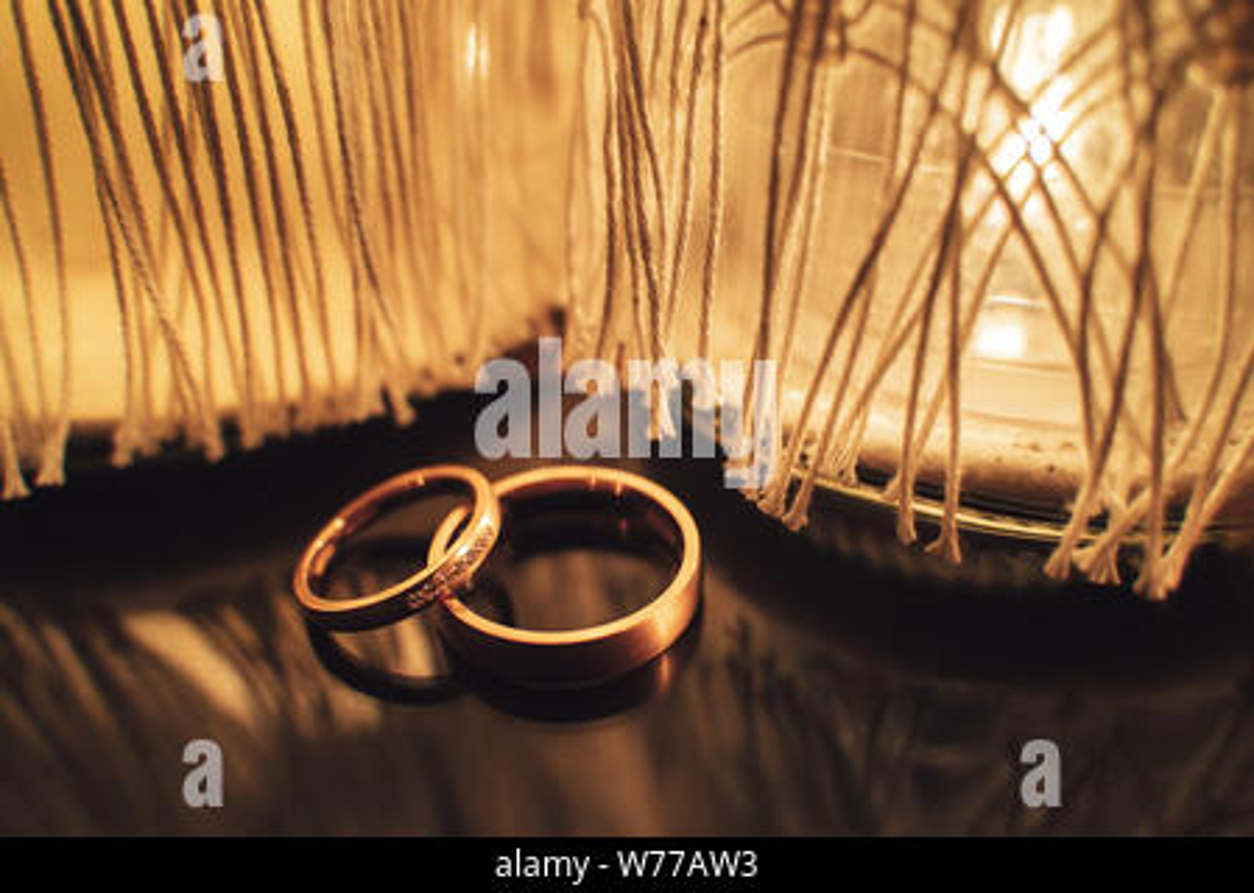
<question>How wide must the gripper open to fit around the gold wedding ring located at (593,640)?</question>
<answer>Around 2.1 centimeters, I'd say.</answer>
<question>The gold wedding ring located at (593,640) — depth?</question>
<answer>Looks like 8.5 centimeters.</answer>
